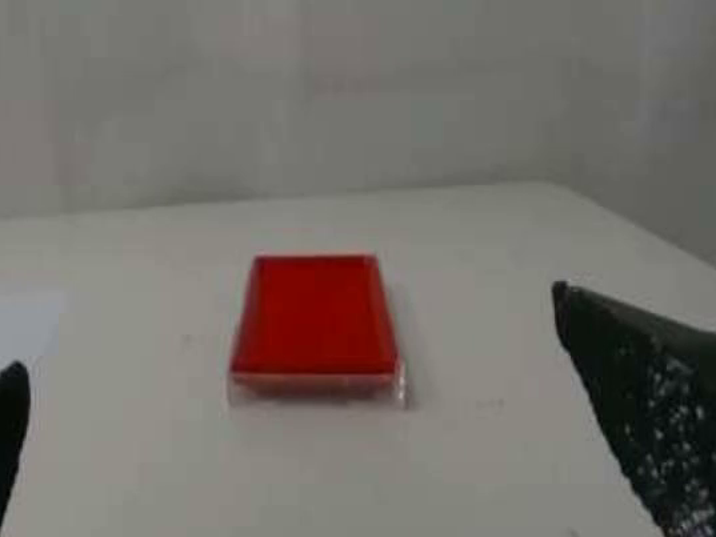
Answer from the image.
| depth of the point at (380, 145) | 25.1 in. |
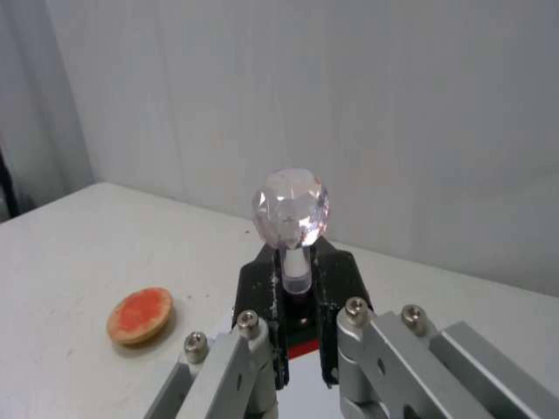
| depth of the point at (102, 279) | 15.1 in. |
